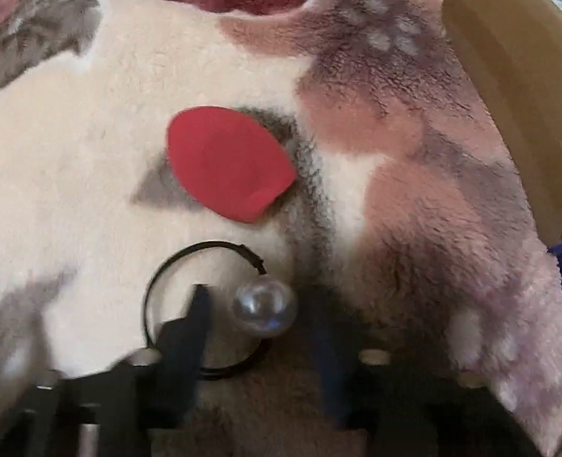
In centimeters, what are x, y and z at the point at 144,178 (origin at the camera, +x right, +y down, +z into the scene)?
(-6.3, -2.3, 14.1)

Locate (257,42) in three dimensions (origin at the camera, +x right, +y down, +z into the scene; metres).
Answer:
(-0.011, -0.101, 0.156)

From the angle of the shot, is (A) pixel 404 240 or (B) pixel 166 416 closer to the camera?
(B) pixel 166 416

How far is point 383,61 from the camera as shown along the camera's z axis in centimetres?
15.5

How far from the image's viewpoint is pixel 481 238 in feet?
0.382

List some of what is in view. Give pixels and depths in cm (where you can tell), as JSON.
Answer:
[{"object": "floral blanket", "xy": [49, 179], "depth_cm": 14.2}, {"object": "red sponge", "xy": [228, 168], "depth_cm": 11.1}, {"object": "pearl hair tie", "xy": [265, 308]}]

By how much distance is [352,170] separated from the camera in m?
0.132

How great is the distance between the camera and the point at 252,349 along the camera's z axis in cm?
11.4

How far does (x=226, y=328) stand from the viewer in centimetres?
11.8

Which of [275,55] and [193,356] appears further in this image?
[275,55]

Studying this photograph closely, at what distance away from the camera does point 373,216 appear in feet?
0.410

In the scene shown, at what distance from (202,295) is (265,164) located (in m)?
0.051

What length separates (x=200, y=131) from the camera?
0.368 ft

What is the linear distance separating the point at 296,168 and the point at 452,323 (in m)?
0.088

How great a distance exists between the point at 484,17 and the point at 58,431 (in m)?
0.253

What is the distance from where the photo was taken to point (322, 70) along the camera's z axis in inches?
5.94

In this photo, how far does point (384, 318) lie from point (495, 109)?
0.137 metres
